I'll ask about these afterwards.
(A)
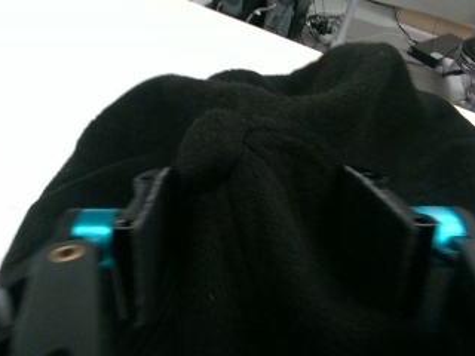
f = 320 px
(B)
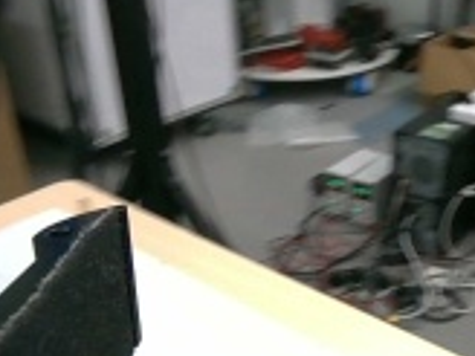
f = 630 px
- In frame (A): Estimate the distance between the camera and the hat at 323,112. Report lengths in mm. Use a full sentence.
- Along the camera's viewing axis, the hat at 323,112 is 117 mm out.
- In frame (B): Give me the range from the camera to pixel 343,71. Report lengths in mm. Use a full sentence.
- In camera coordinates, pixel 343,71 has a depth of 2919 mm.
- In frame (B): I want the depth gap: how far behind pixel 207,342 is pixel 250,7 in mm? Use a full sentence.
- The additional distance from the camera to pixel 250,7, beyond pixel 207,342, is 2655 mm.
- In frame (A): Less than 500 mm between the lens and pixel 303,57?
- yes
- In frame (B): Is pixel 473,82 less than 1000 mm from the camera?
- no
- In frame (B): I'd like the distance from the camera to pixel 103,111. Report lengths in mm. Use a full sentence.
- Seen from the camera, pixel 103,111 lies at a depth of 2267 mm.
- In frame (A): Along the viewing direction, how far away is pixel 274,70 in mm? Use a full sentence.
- The distance from the camera to pixel 274,70 is 314 mm.
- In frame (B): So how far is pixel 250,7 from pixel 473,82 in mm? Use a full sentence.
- Pixel 473,82 lies at a distance from pixel 250,7 of about 1197 mm.
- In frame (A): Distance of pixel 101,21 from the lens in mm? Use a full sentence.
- Pixel 101,21 has a depth from the camera of 328 mm.
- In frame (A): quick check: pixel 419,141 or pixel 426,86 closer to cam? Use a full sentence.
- Measured from the camera, the closer of pixel 419,141 and pixel 426,86 is pixel 419,141.
